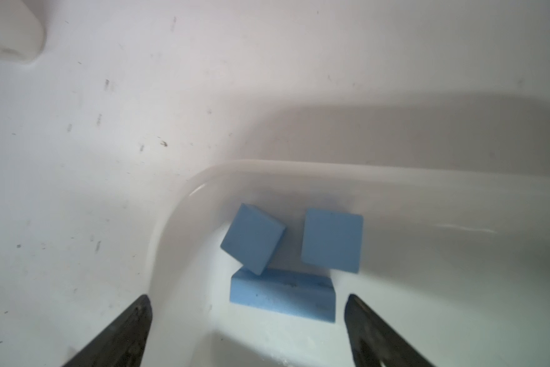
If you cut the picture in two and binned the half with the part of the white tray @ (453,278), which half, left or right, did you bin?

Right

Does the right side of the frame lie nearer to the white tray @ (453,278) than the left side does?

Yes

